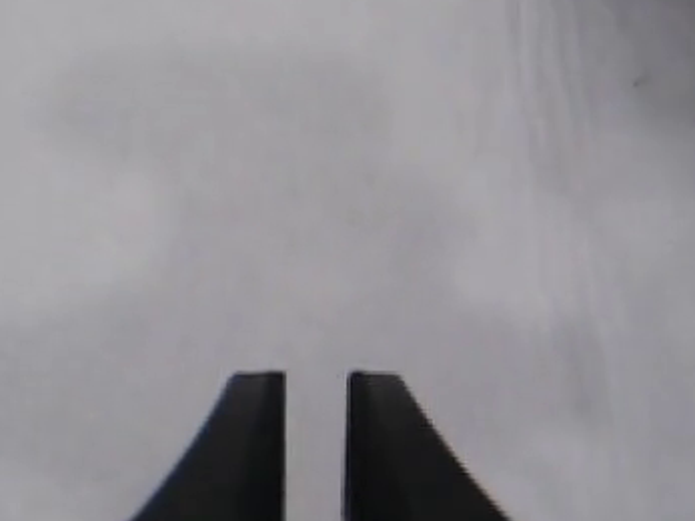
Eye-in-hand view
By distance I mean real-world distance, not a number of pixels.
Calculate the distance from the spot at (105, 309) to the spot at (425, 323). A straight line from the spot at (105, 309) to the spot at (425, 323) would be 8.7 centimeters long.
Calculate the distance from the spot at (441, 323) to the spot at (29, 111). A straight line from the spot at (441, 323) to the spot at (29, 111) would be 12.9 centimeters long.
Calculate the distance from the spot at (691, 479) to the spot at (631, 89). A straight line from the spot at (691, 479) to the spot at (631, 89) would be 11.8 centimeters long.
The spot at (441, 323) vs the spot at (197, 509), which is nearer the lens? Between the spot at (441, 323) and the spot at (197, 509), the lens is nearest to the spot at (197, 509).
